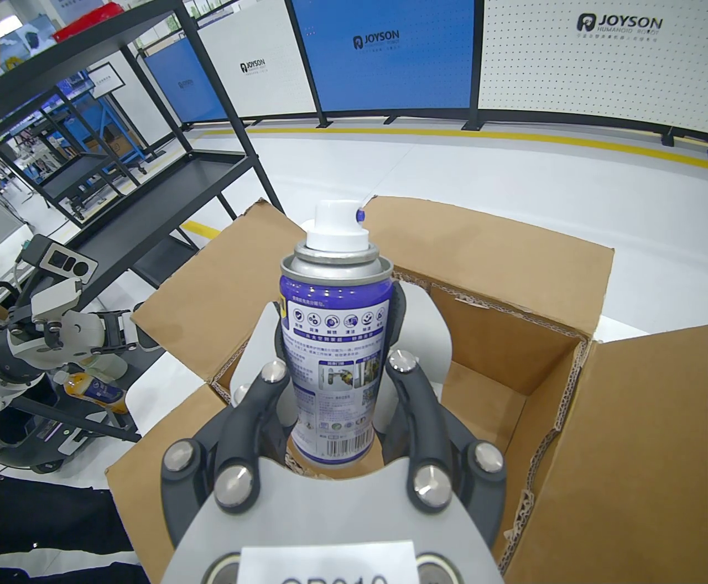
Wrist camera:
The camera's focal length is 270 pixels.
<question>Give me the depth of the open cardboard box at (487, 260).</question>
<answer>Approximately 297 mm.</answer>
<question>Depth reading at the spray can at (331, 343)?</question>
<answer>About 99 mm.</answer>
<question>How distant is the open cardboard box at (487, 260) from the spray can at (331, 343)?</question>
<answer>Close to 264 mm.</answer>
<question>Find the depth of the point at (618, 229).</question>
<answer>Depth: 1137 mm.</answer>
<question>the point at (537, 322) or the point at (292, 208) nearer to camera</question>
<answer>The point at (537, 322) sits closer.</answer>
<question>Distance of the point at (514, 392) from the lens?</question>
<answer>Maybe 349 mm.</answer>
